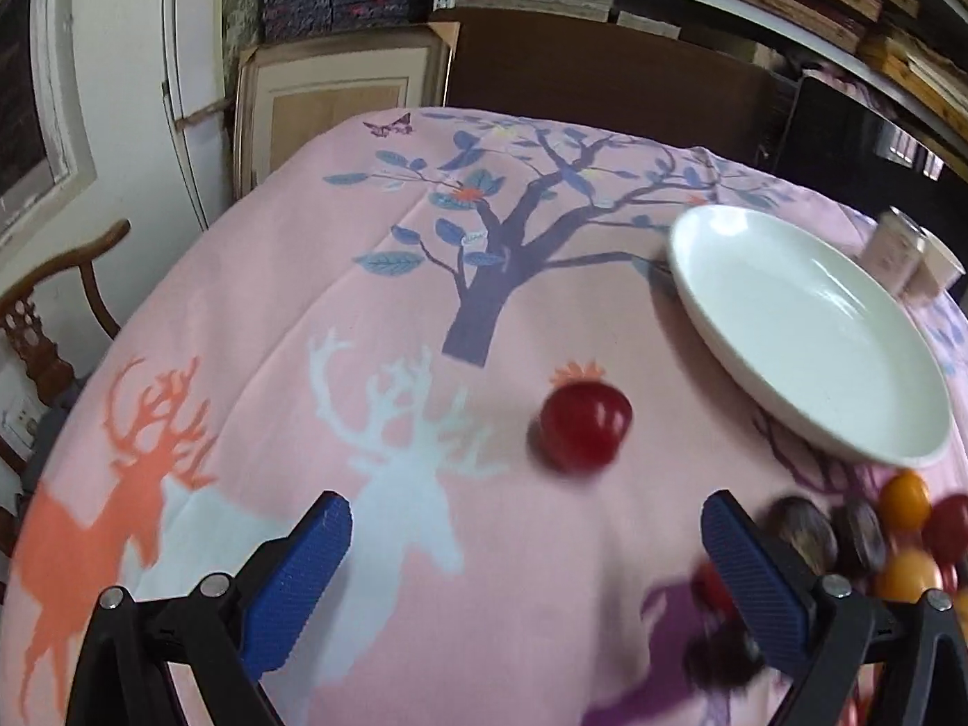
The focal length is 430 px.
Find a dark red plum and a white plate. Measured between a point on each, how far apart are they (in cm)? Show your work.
Dark red plum: pixel (586, 427), depth ~ 16.9 cm
White plate: pixel (810, 330), depth ~ 26.7 cm
Gap in the image plane ~ 19.7 cm
Depth gap = 26.7 - 16.9 = 9.8 cm
Straight-line distance = sqrt(gap in the image plane**2 + depth gap**2) = sqrt(19.7**2 + 9.8**2) = 22.0 cm
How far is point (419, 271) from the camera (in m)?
0.256
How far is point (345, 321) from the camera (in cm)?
21.6
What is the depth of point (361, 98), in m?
0.871
